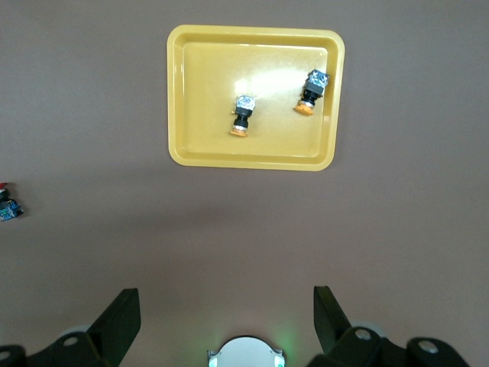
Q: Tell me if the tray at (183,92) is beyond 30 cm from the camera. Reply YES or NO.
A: YES
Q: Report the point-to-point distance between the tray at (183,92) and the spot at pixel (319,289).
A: 53.5 cm
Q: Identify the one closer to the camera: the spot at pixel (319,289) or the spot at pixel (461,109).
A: The spot at pixel (319,289)
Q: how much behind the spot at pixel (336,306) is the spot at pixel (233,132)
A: 46.2 cm
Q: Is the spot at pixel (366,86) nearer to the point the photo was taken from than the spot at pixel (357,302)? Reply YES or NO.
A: YES
